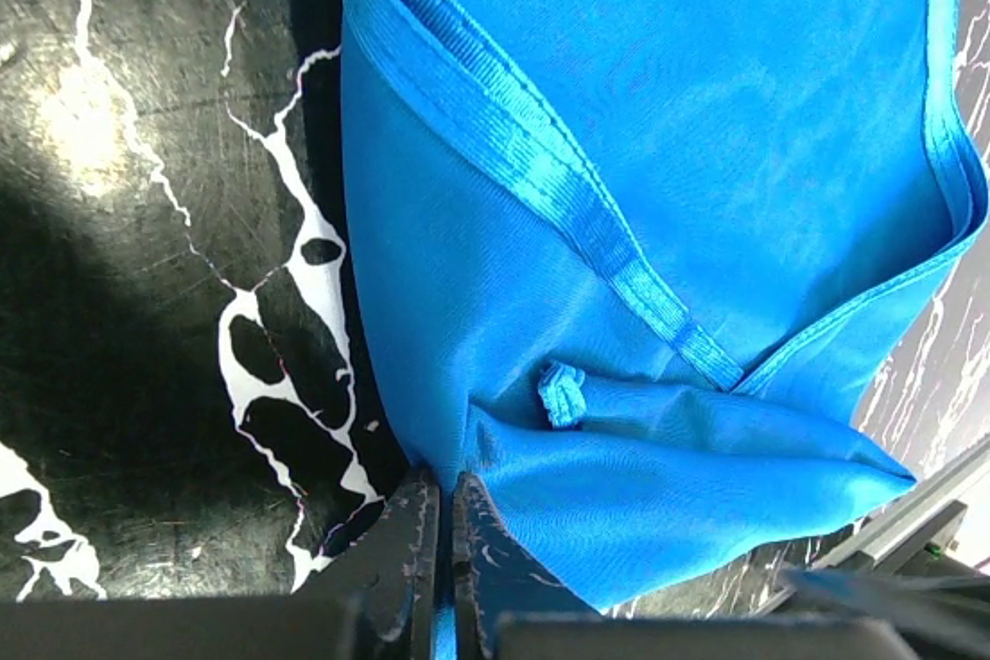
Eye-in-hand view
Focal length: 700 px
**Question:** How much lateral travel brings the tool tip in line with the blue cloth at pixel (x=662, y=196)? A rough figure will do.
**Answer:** right 2 inches

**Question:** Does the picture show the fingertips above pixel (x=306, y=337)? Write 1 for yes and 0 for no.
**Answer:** 0

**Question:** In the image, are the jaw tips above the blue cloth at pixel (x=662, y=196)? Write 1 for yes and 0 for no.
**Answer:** 0

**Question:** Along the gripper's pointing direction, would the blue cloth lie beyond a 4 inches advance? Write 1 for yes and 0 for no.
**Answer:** 0

